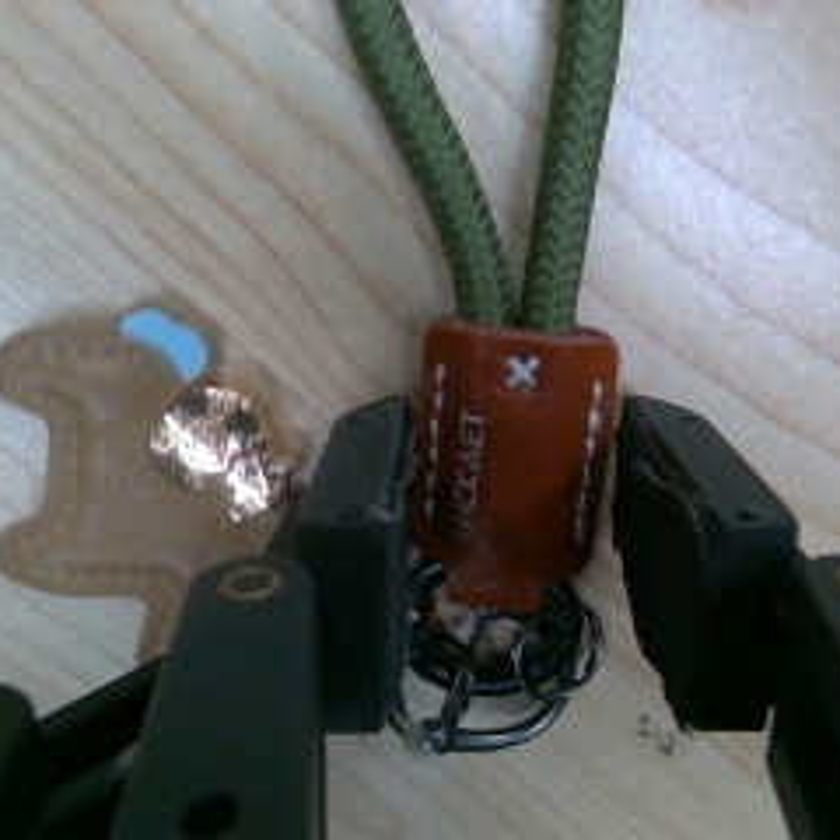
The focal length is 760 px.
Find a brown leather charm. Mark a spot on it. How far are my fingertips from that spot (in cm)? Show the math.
Where the fingertips would meet: pixel (513, 478), depth ≈ 11.2 cm
Brown leather charm: pixel (519, 386), depth ≈ 8.1 cm
Forward = object depth − fingertip depth = 8.1 − 11.2 = -3.1 cm
Right of the fingertips ≈ -0.2 cm
Down from the fingertips ≈ -1.2 cm
Straight-line distance = √(forward² + right² + down²) = √((-3.1)² + (-0.2)² + (-1.2)²) = 3.3 cm
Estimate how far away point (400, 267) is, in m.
0.099
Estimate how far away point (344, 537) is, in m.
0.070
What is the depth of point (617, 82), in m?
0.093
